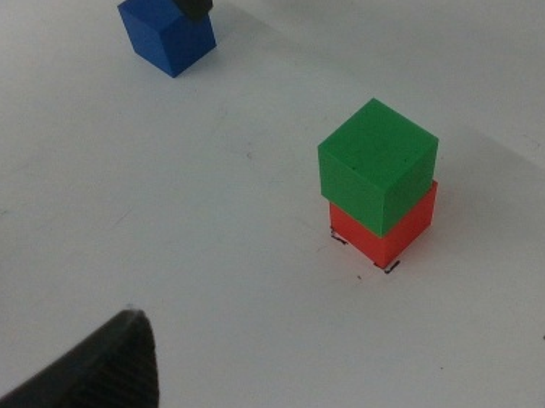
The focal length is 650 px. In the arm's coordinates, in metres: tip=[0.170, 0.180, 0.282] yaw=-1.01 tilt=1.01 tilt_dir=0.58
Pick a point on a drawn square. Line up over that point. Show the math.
Drawn square: at (378, 258)
Going straight down, the gripper lands: below the picture
Error right in the picture: about 0.024 m
Error up in the picture: about 0.182 m
Picture right, in the arm's axes = (cos(yaw), sin(yaw)) = (cos(-1.01), sin(-1.01)) = (0.532, -0.847)
Picture up, in the arm's axes = (-sin(yaw), cos(yaw)) = (0.847, 0.532)
Move = error right * picture right + error up * picture up = 0.024 * (0.532, -0.847) + 0.182 * (0.847, 0.532) = (0.167, 0.076) m
Target = tip + move = (0.170, 0.180) + (0.167, 0.076) = (0.337, 0.256) m
Distance to move = sqrt(0.167^2 + 0.076^2) = 0.183 m
Lined up before the move (within 0.02 m)? 0.183 >= 0.02, so no
